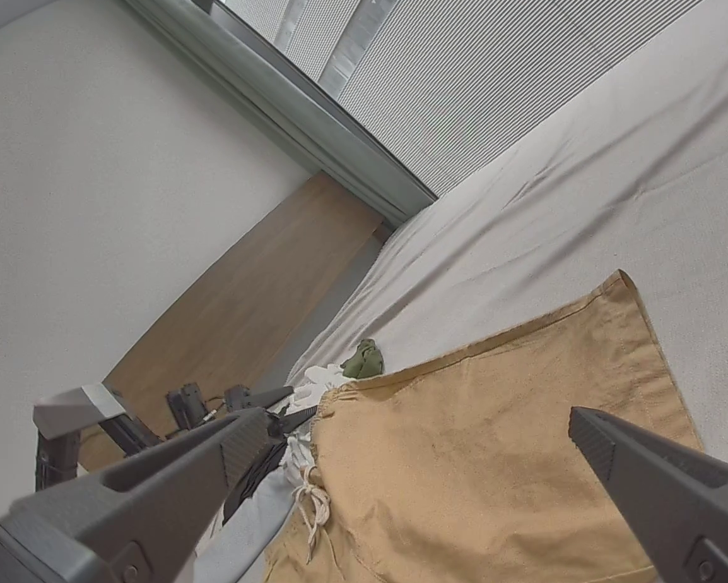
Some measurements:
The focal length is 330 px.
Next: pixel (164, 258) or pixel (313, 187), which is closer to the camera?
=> Out of pixel (164, 258) and pixel (313, 187), closest to the camera is pixel (164, 258).
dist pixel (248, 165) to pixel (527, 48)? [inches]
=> The estimated distance from pixel (527, 48) to pixel (248, 165) is 47.6 inches.
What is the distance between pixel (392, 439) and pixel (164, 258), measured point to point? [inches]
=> Going straight from pixel (392, 439) to pixel (164, 258) covers 44.2 inches.
